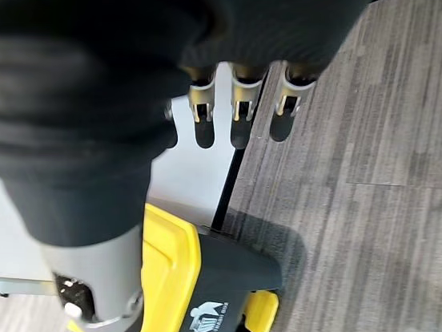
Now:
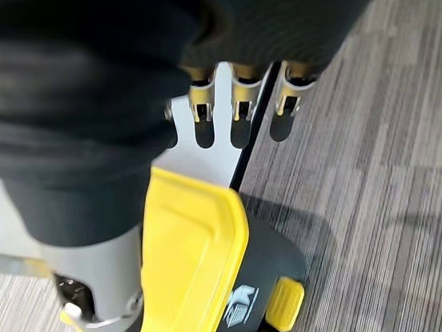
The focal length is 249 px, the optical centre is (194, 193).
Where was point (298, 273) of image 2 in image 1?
[271, 284]
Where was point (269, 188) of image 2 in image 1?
[253, 204]
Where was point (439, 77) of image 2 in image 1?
[401, 97]
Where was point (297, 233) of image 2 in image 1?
[275, 247]
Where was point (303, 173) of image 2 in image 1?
[282, 190]
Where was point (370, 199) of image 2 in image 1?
[336, 215]
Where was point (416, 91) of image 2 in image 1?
[380, 111]
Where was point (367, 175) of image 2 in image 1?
[334, 192]
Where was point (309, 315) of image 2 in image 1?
[283, 322]
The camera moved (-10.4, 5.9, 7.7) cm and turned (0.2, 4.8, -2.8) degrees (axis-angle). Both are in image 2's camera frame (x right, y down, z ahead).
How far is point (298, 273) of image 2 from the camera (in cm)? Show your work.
Same point in image 1: (271, 284)
Lens distortion: small
With the camera's turn undone = (271, 284) rotated by (-0.2, -4.8, 2.8) degrees = (244, 286)
Disparity in x = 244 − 298 = -54 px
Pixels from centre = 244 − 194 = 50 px
Depth = (focal length × move right − pixels from centre × move ahead) / disparity = (249 × (-10.4) − 50 × 7.7) / (-54) = (-2589.6 − 385) / (-54) = -2974.6 / (-54) = 55.1 cm
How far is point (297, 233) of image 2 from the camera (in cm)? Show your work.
Same point in image 1: (275, 247)
Lens distortion: small
With the camera's turn undone = (275, 247) rotated by (-0.2, -4.8, 2.8) degrees = (250, 250)
Disparity in x = 250 − 297 = -47 px
Pixels from centre = 250 − 194 = 56 px
Depth = (focal length × move right − pixels from centre × move ahead) / disparity = (249 × (-10.4) − 56 × 7.7) / (-47) = (-2589.6 − 431.2) / (-47) = -3020.8 / (-47) = 64.3 cm
